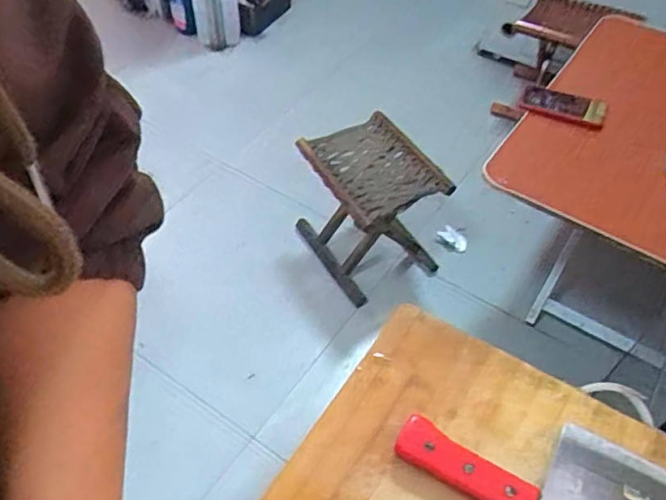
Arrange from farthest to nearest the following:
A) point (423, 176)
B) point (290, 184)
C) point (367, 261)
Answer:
point (290, 184), point (367, 261), point (423, 176)

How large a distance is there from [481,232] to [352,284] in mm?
376

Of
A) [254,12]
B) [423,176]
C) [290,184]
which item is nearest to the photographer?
[423,176]

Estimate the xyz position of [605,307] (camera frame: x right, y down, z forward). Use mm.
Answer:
(616, 130, 1358)

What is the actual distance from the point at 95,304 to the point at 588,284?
4.321 feet

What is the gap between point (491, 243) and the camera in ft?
5.059

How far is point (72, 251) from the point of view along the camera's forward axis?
0.442ft

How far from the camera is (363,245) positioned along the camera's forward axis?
149.8cm

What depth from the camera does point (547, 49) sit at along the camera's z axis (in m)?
1.946

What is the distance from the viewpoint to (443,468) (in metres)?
0.408

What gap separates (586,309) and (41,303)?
134.6 centimetres

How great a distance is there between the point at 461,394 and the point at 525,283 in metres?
1.056

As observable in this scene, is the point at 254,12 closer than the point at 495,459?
No

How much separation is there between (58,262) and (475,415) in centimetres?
38.1

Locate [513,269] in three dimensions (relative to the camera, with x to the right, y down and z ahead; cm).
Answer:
(45.1, 5.0, 150.2)

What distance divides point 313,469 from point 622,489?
215 millimetres

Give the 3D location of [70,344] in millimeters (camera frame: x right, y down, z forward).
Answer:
(-110, 40, 246)

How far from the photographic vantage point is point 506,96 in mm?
2367

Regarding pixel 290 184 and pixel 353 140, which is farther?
pixel 290 184

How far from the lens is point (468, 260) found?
1.549m

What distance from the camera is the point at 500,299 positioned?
146.7cm

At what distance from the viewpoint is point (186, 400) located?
1.281 meters
